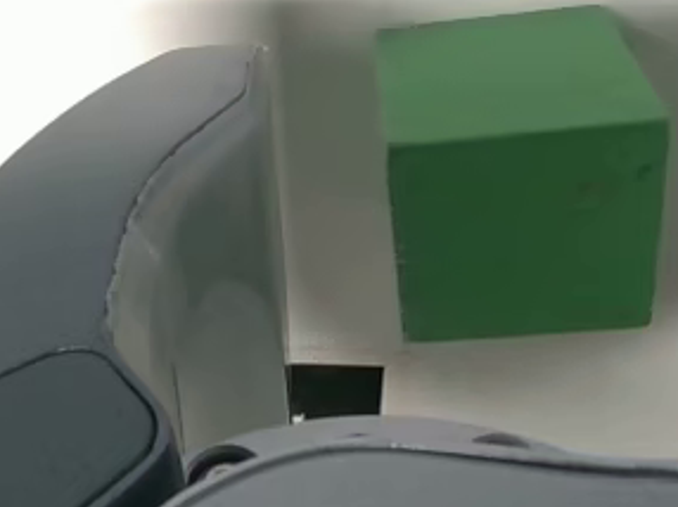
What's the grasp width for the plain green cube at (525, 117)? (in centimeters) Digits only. 3.9
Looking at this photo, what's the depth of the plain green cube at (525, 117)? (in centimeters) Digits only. 13.3
